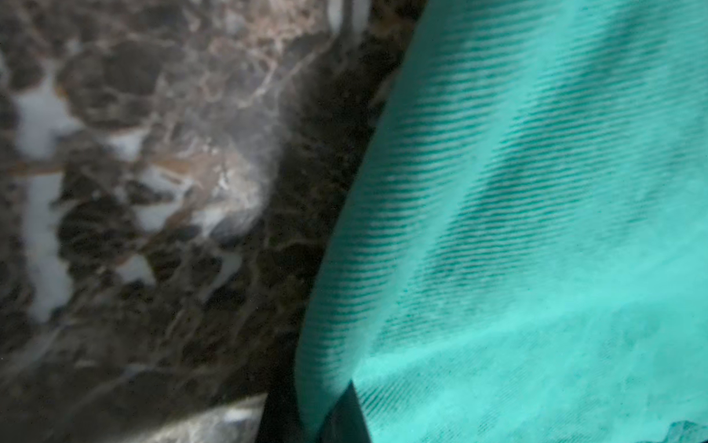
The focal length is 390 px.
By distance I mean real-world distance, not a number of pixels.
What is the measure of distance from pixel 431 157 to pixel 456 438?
9.9 cm

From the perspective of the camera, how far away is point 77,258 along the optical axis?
0.213 feet

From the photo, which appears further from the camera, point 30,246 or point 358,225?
point 358,225

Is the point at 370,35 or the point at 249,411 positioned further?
the point at 249,411

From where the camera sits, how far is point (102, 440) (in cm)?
8.4

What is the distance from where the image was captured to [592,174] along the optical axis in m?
0.083

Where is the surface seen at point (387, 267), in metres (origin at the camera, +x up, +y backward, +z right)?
(-0.008, -0.084, 0.007)

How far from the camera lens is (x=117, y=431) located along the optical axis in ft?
0.278

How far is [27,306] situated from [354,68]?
7.1 centimetres

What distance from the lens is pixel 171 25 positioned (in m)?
0.056

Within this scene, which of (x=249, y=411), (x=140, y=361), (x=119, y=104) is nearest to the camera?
(x=119, y=104)

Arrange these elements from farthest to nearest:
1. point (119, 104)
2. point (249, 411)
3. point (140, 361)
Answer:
point (249, 411), point (140, 361), point (119, 104)

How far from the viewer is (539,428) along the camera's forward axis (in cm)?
15.9

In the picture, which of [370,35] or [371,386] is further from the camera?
[371,386]

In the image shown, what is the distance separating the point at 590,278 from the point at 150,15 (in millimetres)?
111

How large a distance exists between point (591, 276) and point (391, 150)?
6.3 cm

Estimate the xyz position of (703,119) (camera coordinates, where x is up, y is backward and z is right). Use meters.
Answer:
(0.021, -0.086, 0.074)

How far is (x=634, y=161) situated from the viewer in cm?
8.5

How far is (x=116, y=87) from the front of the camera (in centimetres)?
5.6

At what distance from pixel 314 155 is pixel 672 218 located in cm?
8.8

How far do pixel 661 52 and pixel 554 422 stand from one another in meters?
0.133

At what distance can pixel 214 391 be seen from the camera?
0.094m

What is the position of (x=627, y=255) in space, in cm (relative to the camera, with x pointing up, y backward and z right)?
(-0.7, -10.3, 6.7)
